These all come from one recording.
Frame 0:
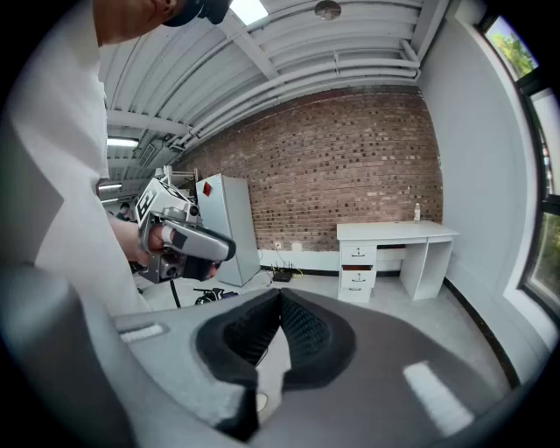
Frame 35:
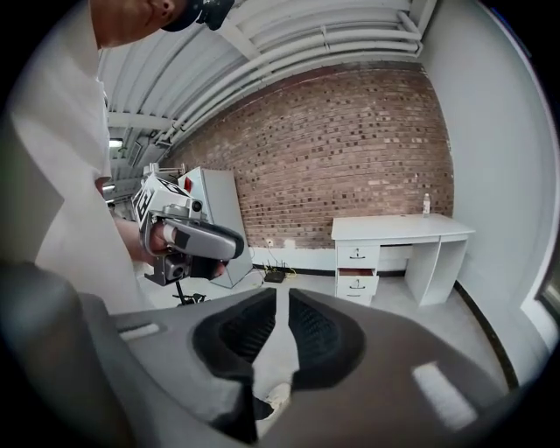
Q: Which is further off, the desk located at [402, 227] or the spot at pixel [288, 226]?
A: the spot at pixel [288, 226]
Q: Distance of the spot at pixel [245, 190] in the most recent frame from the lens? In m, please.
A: 1.8 meters
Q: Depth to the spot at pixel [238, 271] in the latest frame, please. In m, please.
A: 1.7 meters
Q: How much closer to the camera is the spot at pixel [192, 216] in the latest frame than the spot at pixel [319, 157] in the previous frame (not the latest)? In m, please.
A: 1.4 meters
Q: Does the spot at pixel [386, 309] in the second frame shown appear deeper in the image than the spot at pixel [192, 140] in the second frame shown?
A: no
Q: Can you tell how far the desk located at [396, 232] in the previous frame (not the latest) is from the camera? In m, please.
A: 1.0 meters
